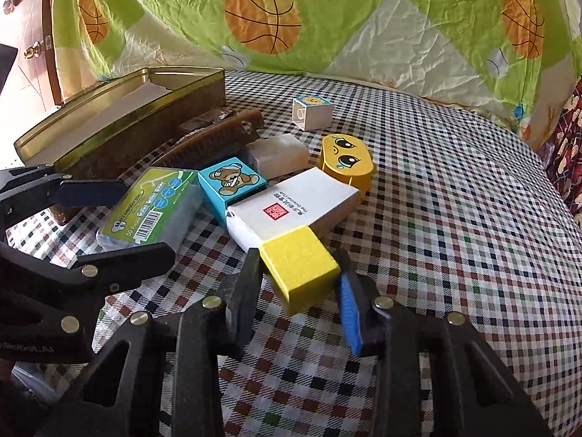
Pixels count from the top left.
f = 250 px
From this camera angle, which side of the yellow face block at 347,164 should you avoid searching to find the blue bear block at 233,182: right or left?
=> right
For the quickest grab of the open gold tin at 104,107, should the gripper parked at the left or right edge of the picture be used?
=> left
